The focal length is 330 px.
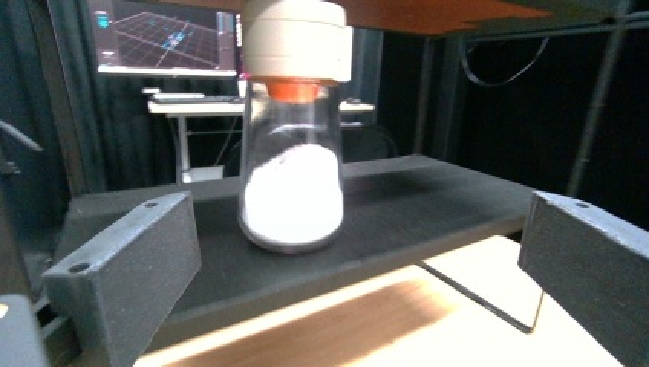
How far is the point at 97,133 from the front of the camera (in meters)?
1.833

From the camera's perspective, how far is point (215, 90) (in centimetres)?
184.5

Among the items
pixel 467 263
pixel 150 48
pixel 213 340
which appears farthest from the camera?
pixel 150 48

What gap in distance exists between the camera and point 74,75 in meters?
1.728

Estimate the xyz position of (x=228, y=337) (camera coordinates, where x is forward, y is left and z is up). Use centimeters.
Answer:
(32.2, 9.2, -15.1)

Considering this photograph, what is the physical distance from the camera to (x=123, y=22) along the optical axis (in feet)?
4.935

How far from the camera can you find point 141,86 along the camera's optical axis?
186.2 centimetres

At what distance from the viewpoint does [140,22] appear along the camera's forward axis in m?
1.531

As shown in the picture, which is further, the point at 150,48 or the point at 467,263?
the point at 150,48

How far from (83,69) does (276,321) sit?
1.992 meters

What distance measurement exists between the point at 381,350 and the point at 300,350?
0.077 metres

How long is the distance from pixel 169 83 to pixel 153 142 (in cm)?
39.3

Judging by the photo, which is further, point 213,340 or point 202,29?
point 202,29

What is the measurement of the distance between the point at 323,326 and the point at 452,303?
16.0 centimetres

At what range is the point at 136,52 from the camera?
1.558 metres

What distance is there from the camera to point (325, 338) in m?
0.328

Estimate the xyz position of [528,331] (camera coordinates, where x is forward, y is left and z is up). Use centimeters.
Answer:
(35.0, -21.9, -15.8)

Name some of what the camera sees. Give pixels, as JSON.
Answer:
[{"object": "glass jar", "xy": [293, 187]}]
